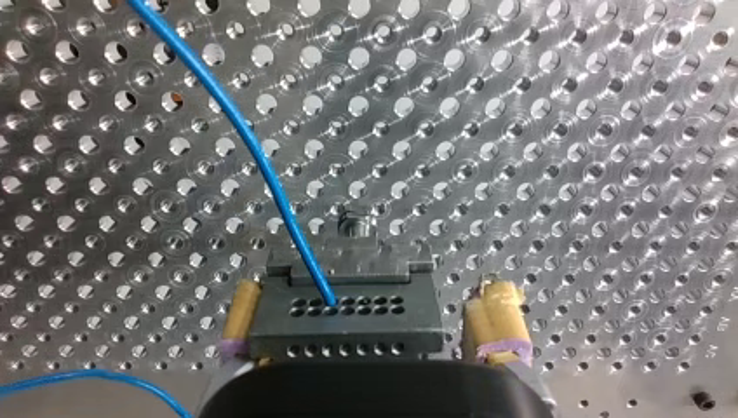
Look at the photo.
How far from the camera would you say point (446, 197) is in m?
0.251 m.
Has point (107, 20) got more than 0.092 m of space between it and the camera?
Yep.
How much is the distance from point (63, 244) to point (235, 25) in m?
0.140 m.
Give the depth of point (239, 251) relative to the camera. In m, please.
0.263 m.
